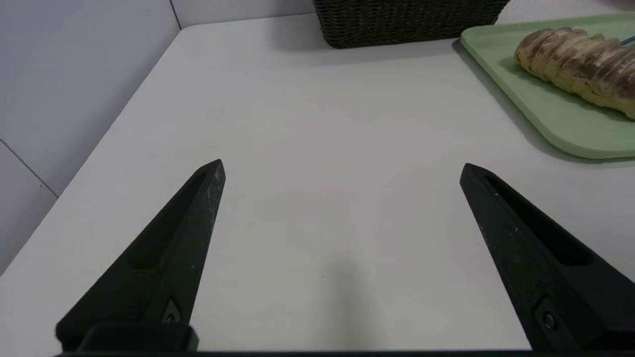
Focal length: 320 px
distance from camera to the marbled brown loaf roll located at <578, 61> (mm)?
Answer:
The camera is 302 millimeters from the marbled brown loaf roll located at <578, 61>.
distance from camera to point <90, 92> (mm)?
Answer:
The camera is 340 millimeters from point <90, 92>.
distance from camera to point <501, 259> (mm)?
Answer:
The camera is 97 millimeters from point <501, 259>.
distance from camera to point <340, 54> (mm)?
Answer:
The camera is 432 millimeters from point <340, 54>.
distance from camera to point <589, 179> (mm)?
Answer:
The camera is 241 millimeters from point <589, 179>.
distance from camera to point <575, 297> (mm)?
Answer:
The camera is 68 millimeters from point <575, 297>.
